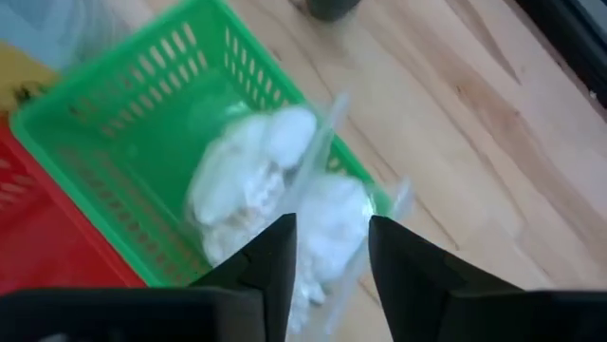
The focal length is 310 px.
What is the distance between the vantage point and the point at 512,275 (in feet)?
0.748

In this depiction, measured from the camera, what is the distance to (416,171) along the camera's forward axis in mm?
223

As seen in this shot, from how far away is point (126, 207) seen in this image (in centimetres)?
16.3

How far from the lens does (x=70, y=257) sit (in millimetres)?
183

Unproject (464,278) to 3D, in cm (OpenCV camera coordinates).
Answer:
(3.2, 2.1, 6.2)

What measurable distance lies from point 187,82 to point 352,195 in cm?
13.0

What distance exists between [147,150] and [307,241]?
0.126 meters

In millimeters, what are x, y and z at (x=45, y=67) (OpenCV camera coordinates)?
(-111, -45, 131)

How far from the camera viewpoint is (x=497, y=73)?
0.786 ft

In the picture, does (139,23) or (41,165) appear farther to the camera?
(139,23)

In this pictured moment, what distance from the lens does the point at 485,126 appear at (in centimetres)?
23.4

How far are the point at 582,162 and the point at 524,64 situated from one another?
0.305 feet

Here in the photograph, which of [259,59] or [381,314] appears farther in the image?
[381,314]

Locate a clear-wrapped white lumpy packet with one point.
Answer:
[261, 176]

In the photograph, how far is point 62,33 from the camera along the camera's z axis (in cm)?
13.1

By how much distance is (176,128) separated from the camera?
0.198 m

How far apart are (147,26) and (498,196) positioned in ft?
0.835

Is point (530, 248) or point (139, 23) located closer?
point (139, 23)
